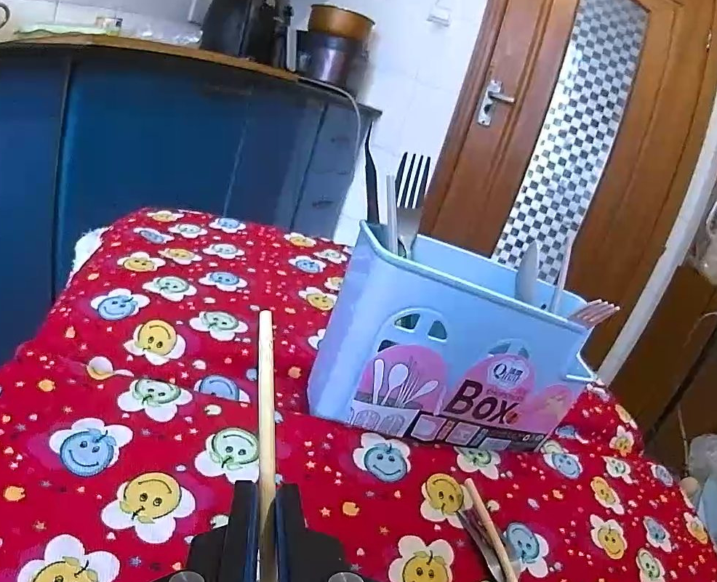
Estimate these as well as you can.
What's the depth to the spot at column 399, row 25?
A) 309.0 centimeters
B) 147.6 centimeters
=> B
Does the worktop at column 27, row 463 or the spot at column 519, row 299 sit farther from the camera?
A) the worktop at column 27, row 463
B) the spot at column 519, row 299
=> B
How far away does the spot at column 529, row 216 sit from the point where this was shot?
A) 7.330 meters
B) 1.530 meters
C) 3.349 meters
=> B
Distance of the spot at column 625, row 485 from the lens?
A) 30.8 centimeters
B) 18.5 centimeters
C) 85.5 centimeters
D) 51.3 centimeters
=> A
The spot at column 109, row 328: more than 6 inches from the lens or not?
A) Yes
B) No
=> A
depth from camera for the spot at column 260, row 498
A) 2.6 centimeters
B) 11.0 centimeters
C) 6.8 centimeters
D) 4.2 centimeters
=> B
